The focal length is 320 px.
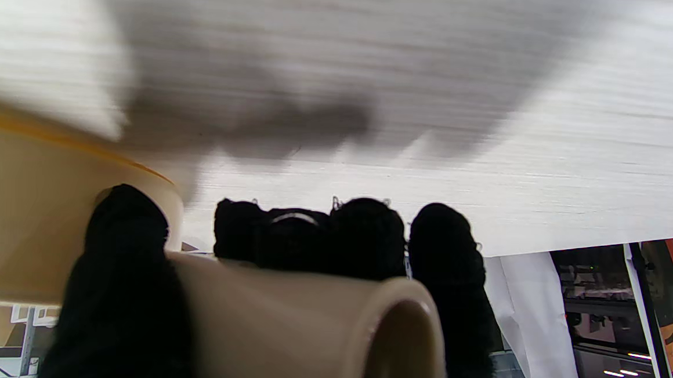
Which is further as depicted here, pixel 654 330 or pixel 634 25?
pixel 654 330

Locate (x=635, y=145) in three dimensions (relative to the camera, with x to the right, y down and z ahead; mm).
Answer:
(105, -15, 113)

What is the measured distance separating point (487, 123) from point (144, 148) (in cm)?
12.1

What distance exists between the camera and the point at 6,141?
8.0cm

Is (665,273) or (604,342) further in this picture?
(604,342)

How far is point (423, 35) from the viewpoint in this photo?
6.4 cm

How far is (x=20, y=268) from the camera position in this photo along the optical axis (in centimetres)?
7.7

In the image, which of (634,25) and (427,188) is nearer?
(634,25)

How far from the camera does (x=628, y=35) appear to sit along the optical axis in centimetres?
6.4

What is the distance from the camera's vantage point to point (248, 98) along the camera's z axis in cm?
8.7

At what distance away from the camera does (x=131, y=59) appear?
0.232 ft

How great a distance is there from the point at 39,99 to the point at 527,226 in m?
0.32

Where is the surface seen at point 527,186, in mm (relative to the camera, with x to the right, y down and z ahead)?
(97, -1, 164)

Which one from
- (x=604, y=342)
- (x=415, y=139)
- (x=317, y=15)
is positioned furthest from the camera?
(x=604, y=342)

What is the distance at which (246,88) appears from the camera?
0.08 meters

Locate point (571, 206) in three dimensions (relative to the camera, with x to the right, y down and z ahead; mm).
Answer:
(150, 11, 205)

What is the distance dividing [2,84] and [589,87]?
0.15 m

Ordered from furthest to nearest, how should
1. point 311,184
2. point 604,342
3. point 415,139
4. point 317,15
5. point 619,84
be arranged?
point 604,342 > point 311,184 > point 415,139 > point 619,84 > point 317,15

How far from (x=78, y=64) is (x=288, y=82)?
4.9cm

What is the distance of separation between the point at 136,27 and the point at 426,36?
0.191ft

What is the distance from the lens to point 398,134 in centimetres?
10.7

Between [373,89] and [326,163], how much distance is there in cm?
5.6

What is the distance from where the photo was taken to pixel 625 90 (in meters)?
0.08
